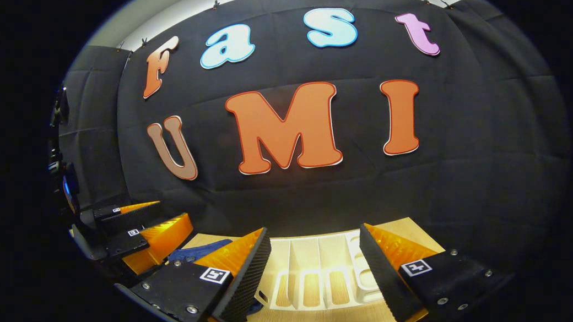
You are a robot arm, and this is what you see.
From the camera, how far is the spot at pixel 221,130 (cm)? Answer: 54.6 centimetres.
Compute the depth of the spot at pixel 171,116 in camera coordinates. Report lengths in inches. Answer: 21.1 inches.
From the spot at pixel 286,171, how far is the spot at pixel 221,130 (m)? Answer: 0.266 metres.
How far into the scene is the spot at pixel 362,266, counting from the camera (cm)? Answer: 31.7 centimetres.
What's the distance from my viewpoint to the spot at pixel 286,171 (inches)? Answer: 22.7 inches.
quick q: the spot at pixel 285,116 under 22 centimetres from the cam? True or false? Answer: False.
